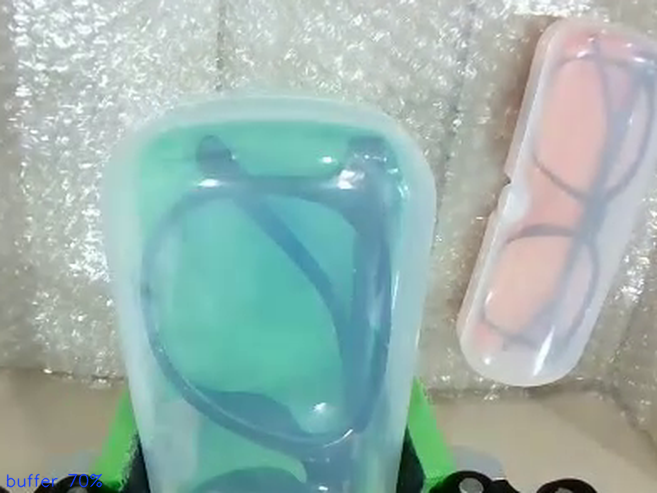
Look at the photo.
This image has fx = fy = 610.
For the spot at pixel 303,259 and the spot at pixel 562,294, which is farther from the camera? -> the spot at pixel 562,294
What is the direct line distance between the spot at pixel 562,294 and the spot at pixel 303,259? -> approximately 18.0 centimetres
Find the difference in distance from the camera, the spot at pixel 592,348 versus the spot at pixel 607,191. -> approximately 5.7 centimetres
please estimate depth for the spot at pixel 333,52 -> approximately 22.4 centimetres
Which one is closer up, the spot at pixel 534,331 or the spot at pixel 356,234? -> the spot at pixel 356,234
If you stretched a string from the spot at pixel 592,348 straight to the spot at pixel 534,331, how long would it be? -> approximately 5.5 centimetres
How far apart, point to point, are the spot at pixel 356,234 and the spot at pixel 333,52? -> approximately 14.0 centimetres
